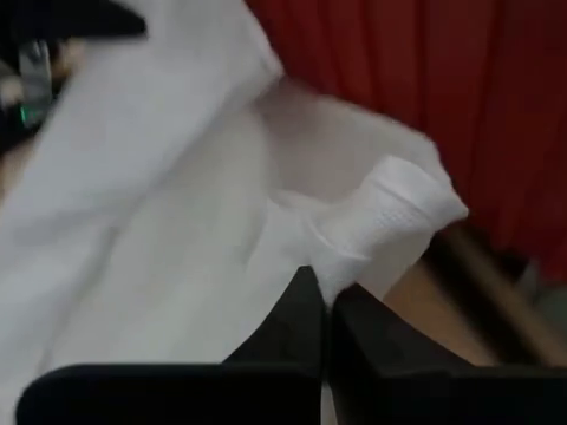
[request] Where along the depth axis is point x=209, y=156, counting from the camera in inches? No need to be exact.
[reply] approx. 13 inches
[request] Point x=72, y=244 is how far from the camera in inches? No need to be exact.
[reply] approx. 14 inches
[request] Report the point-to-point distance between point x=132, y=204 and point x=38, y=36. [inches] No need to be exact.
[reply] approx. 6 inches
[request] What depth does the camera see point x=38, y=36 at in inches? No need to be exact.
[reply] approx. 10 inches
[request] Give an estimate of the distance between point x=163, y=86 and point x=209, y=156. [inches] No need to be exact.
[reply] approx. 3 inches
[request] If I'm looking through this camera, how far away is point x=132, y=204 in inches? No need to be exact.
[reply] approx. 14 inches
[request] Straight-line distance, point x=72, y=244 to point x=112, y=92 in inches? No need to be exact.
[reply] approx. 6 inches
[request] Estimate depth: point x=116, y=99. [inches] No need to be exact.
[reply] approx. 12 inches
